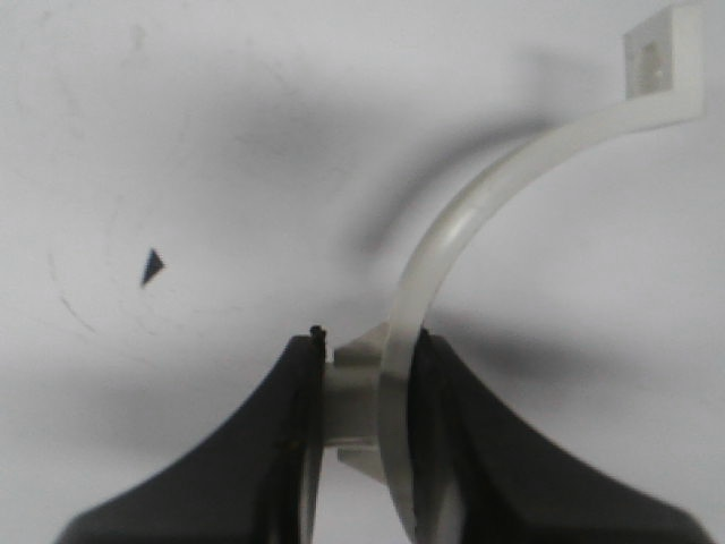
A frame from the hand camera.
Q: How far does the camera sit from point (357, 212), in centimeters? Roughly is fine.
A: 16cm.
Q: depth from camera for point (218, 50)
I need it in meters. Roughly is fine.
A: 0.15m.
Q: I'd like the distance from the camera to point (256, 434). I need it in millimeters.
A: 80mm.
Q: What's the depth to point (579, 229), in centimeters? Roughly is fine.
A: 17cm.
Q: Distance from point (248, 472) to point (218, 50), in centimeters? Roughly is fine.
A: 11cm.
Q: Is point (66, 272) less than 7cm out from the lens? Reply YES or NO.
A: NO.
